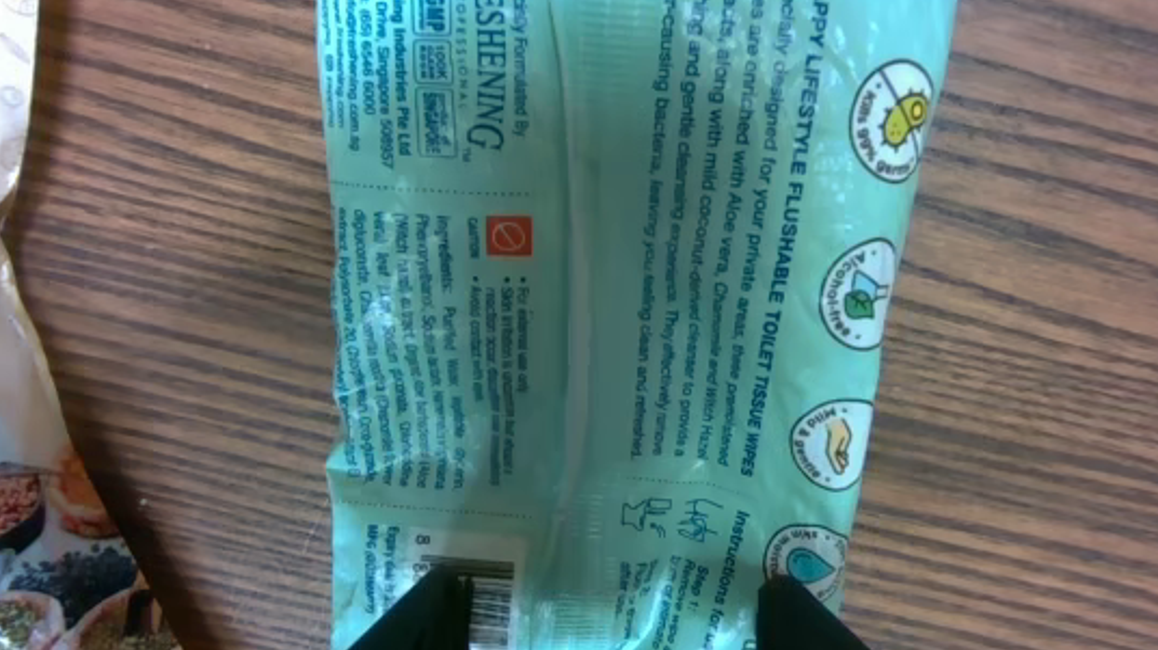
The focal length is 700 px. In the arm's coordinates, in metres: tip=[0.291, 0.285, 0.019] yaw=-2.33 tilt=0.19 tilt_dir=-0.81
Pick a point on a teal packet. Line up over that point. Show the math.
Teal packet: pixel (625, 139)
Spot straight below the gripper: (629, 607)
Gap right in the image ≈ -0.001 m
Gap up in the image ≈ 0.061 m
Image right, in the arm's axes = (cos(yaw), sin(yaw)) = (cos(-2.33), sin(-2.33)) = (-0.688, -0.725)
Image up, in the arm's axes = (-sin(yaw), cos(yaw)) = (0.725, -0.688)
Move = gap right × image right + gap up × image up = -0.001 × (-0.688, -0.725) + 0.061 × (0.725, -0.688) = (0.045, -0.041) m
Goal = tip + move = (0.291, 0.285) + (0.045, -0.041) = (0.336, 0.244) m
Distance to move = √(0.045² + (-0.041)²) = 0.061 m
Lined up to begin with (within 0.02 m)? 0.061 ≥ 0.02, so no
